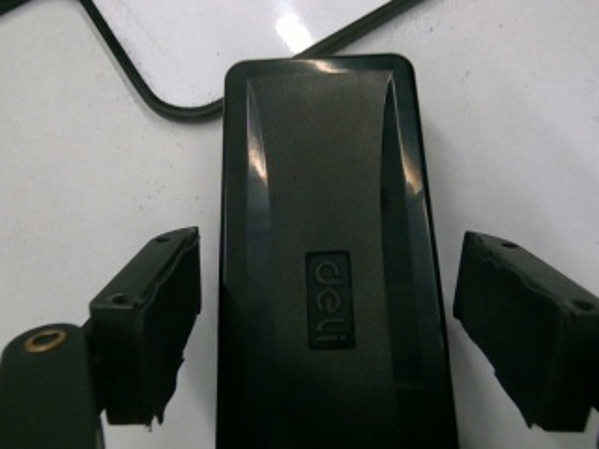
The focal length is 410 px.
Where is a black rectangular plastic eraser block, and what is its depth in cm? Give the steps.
Location: (336, 378)
Endpoints: (221, 252), (433, 252)
Apparent size = 433 − 221 = 212 px
True size ≈ 4.7 cm
Distance from the camera = focal length × true size / apparent size = 410 × 4.7 / 212 = 9.1 cm
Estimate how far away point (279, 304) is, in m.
0.088
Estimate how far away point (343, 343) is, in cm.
8.5
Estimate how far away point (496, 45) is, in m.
0.134
